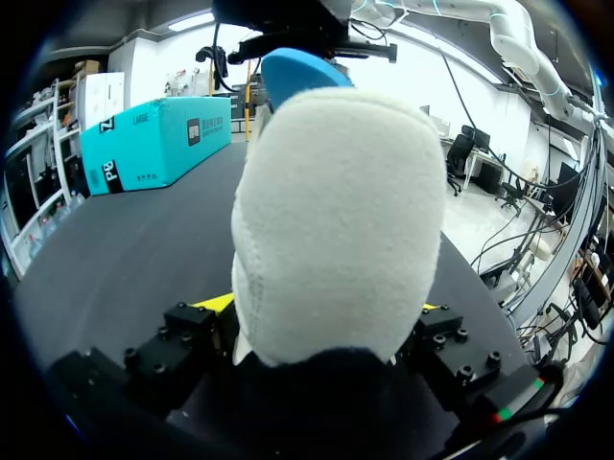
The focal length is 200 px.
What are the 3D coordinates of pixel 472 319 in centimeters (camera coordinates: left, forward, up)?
(-13.2, 11.2, -7.7)

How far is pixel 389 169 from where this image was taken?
3.9 cm

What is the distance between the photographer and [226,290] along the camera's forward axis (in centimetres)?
13.3

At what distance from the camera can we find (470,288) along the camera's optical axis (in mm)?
141

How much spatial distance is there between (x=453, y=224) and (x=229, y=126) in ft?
7.013

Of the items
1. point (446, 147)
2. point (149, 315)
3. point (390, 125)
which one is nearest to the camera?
point (390, 125)

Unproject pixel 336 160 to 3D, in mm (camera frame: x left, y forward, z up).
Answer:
(-5, 40, 13)

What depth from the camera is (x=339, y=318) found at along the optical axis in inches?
1.80

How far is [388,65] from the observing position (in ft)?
7.229

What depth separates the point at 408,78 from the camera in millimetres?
2298

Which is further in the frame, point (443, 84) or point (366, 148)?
point (443, 84)

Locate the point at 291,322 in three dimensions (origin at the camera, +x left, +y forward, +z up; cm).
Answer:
(0.5, 4.8, -2.5)

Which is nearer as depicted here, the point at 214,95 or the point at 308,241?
the point at 308,241

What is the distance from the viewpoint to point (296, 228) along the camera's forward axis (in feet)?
0.142

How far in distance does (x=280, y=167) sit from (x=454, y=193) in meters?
3.366

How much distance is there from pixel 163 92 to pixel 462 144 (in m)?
4.671

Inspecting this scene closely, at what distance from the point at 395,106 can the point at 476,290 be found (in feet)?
0.634

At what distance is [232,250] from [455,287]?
0.205 metres

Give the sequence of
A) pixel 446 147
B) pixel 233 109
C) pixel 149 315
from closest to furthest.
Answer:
pixel 149 315
pixel 233 109
pixel 446 147

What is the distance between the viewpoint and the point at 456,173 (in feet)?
7.989

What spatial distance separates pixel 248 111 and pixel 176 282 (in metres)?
2.705

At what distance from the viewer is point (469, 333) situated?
10.2cm
